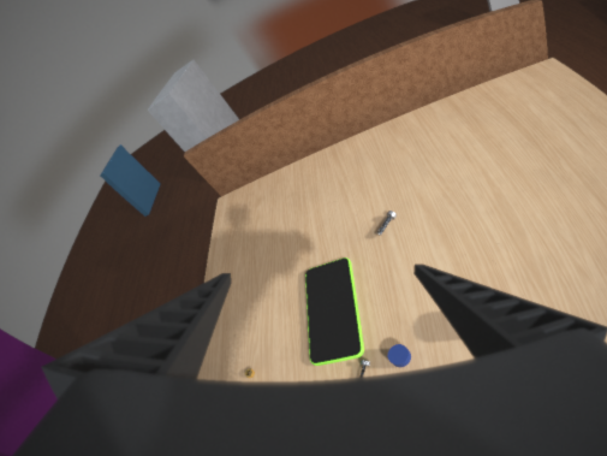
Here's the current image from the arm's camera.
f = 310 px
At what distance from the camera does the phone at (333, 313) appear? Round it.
42 cm
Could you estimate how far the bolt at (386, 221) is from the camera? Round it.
47 cm
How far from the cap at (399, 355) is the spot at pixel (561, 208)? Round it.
30 cm
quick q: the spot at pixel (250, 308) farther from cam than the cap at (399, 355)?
Yes
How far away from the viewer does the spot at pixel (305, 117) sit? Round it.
64 cm
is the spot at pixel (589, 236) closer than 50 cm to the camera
Yes
